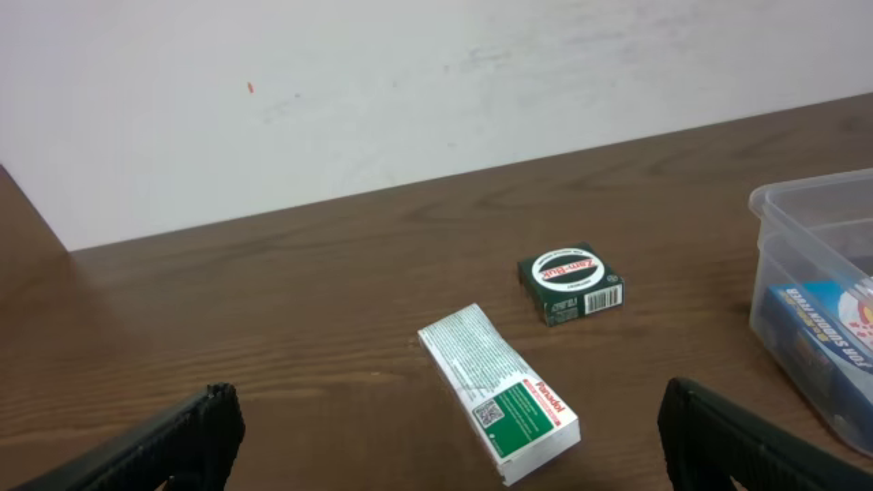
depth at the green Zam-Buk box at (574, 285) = 33.5 cm
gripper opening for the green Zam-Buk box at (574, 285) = 6.4 cm
